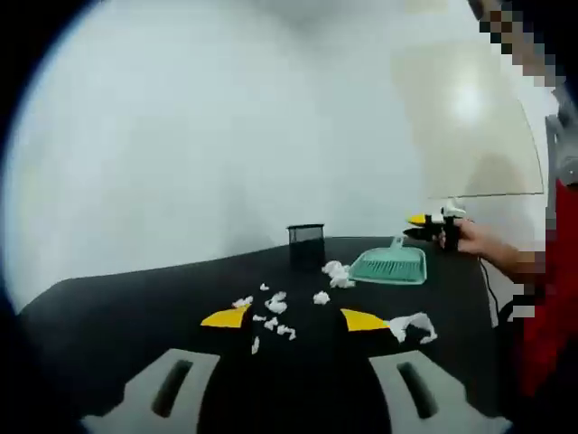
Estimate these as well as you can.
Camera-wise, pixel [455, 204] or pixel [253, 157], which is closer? Pixel [455, 204].
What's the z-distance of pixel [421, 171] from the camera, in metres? ~0.628 meters.
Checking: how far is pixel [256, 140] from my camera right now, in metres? ~0.728 meters.
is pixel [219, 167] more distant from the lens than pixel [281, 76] No.
